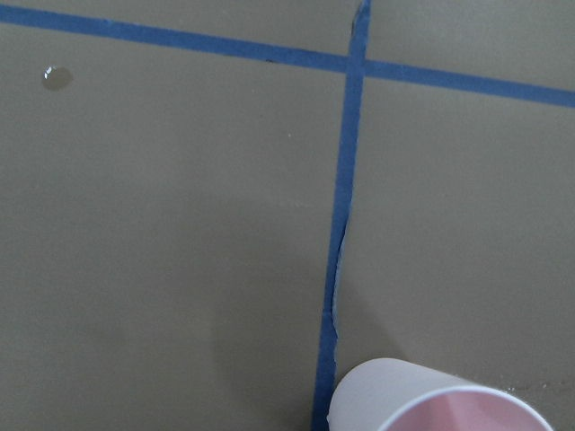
- Let me know the depth of the point at (235, 276). In inches, please.
- 8.5 inches.
- Along the viewing direction, how far away is the point at (275, 153)? In inches, please.
- 8.8 inches.
- Would you say the point at (190, 410) sits under 6 inches away from the camera? (Y/N)
- N.
- How far is the point at (317, 312) from where the picture was taken? In inches, please.
- 8.6 inches.
- What's the z-distance of the point at (187, 168) from the camera? In inches, please.
- 8.6 inches.
- So how far away from us is the point at (129, 298) in this picture? In inches, please.
- 8.3 inches.
- Compute the depth of the point at (66, 394) in camera coordinates. In inches, please.
- 8.1 inches.
- What distance separates the point at (317, 312) from the point at (129, 298)? In inches, please.
- 3.8 inches.
